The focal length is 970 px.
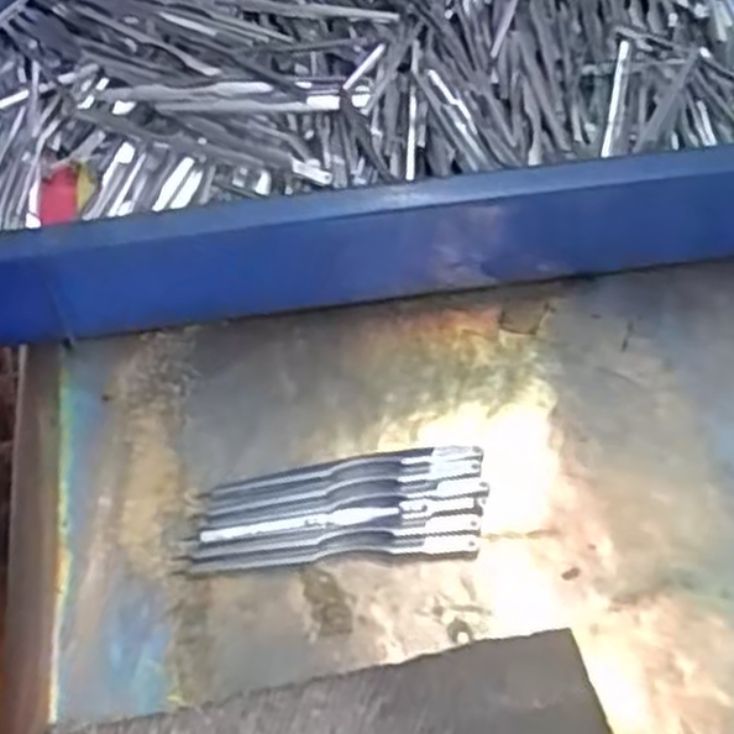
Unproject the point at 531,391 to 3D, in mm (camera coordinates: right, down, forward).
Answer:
(66, 9, 397)

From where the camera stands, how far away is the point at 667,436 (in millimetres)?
387

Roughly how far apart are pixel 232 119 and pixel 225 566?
212mm

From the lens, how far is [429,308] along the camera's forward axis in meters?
0.425

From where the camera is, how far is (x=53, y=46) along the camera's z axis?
46.8cm

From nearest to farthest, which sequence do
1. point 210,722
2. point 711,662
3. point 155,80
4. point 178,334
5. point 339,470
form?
point 210,722 < point 711,662 < point 339,470 < point 178,334 < point 155,80

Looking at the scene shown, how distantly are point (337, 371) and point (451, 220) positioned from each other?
8.1 cm

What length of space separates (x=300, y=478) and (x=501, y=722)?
0.130 metres

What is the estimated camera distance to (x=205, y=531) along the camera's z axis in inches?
14.30

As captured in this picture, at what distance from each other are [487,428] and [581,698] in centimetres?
13.0

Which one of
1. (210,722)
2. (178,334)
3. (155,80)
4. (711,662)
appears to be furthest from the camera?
(155,80)

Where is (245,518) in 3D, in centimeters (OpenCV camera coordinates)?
(-4.5, 5.5, 36.6)

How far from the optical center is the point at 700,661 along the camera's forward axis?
1.120 ft

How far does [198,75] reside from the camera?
0.460 metres

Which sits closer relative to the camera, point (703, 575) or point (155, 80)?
point (703, 575)

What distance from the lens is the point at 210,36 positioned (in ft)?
1.556

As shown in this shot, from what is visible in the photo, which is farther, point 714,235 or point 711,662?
point 714,235

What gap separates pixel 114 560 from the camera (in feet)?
1.175

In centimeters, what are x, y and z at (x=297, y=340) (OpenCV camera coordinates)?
(-3.0, -1.2, 41.4)

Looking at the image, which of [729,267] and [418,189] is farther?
[729,267]

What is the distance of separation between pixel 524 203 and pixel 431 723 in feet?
0.617

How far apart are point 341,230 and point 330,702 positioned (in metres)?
0.167

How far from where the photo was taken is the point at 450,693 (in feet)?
0.907
